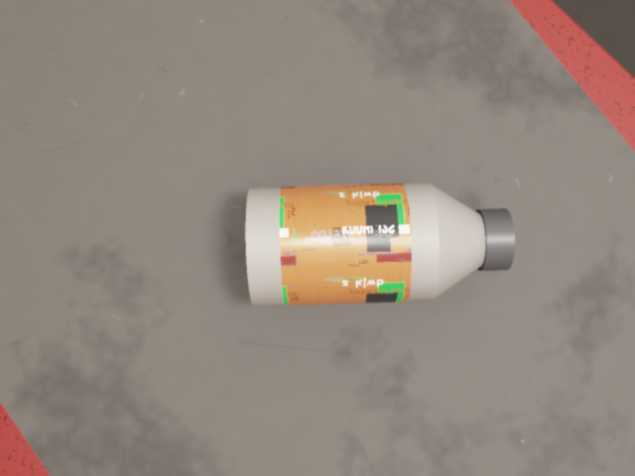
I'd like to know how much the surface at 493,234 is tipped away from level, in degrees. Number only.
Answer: 3
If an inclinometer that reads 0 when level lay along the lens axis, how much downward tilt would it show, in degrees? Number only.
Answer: 84
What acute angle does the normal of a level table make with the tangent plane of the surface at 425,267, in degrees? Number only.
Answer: 61
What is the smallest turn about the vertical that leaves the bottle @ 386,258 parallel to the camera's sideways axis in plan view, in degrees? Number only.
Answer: 2
